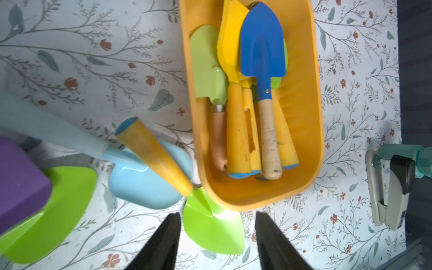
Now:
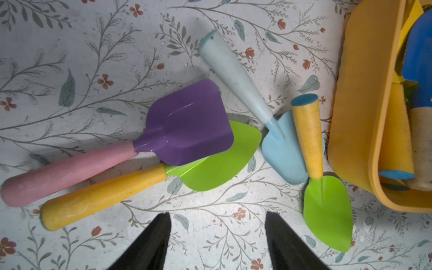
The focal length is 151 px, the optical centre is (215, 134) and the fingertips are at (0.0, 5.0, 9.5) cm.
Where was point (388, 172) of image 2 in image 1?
[233, 174]
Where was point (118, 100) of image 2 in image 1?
out of view
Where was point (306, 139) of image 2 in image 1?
[150, 163]
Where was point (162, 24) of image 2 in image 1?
out of view
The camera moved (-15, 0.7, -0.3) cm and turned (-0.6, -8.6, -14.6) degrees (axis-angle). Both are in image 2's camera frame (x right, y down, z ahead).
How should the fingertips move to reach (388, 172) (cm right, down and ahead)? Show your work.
In image 1: (233, 174)
Lens distortion: small
Corrected for the turn = (233, 174) rotated by (0.6, 8.6, 14.6) degrees = (245, 180)
Parallax in x = 245 - 388 = -143 px
Pixels from centre = 245 - 215 = 30 px
Depth = (focal length × move right - pixels from centre × move ahead) / parallax = (151 × (-15) - 30 × (-0.3)) / (-143) = (-2265 - (-9)) / (-143) = -2256 / (-143) = 15.8 cm
Right of the camera ≈ 18.1 cm
Down from the camera ≈ 3.7 cm
From the fingertips = (right, down, depth) - fingertips = (18.1, 3.7, 15.8) - (0.0, 5.0, 9.5) = (18.1, -1.3, 6.3) cm
Would the fingertips close on that exact spot? no
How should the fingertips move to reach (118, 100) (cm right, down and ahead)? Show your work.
In image 1: out of view, so can't triangulate
Depth ≈ 15.9 cm
Right of the camera ≈ -10.2 cm
Down from the camera ≈ -3.3 cm
From the fingertips = (right, down, depth) - fingertips = (-10.2, -3.3, 15.9) - (0.0, 5.0, 9.5) = (-10.2, -8.3, 6.4) cm
Would the fingertips close on that exact spot? no
